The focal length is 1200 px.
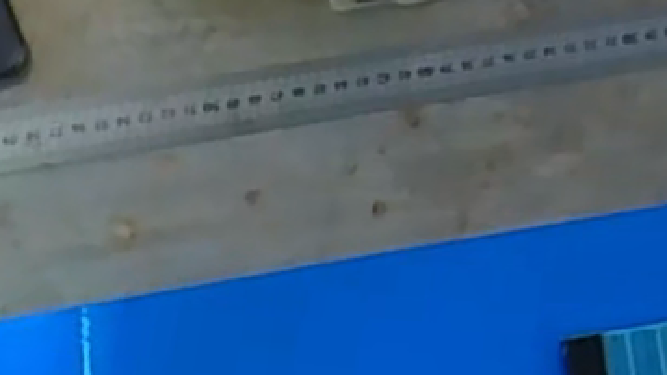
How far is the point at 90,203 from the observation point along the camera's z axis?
1.742 feet

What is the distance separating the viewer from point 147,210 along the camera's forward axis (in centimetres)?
53.2

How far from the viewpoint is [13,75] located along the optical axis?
532 mm

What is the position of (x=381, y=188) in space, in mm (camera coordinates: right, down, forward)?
(22, 0, 549)

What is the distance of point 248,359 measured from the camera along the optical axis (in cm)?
54.3

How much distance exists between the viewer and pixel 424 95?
0.557 metres

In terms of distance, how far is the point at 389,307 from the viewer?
54.4 cm

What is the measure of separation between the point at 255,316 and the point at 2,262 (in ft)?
0.375

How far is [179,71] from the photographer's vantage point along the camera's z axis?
0.544 metres

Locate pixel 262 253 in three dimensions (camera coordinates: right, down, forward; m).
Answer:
(-0.032, 0.030, 0.537)

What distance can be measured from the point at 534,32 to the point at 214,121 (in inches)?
6.13

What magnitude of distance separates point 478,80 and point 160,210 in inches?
6.24

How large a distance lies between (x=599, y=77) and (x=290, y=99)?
146mm

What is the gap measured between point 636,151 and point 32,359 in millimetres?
296

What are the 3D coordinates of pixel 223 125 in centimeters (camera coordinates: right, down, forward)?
(-5.0, -2.8, 54.3)

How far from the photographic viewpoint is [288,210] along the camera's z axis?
1.775 feet

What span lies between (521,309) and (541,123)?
0.087 meters

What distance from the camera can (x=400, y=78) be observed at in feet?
1.823
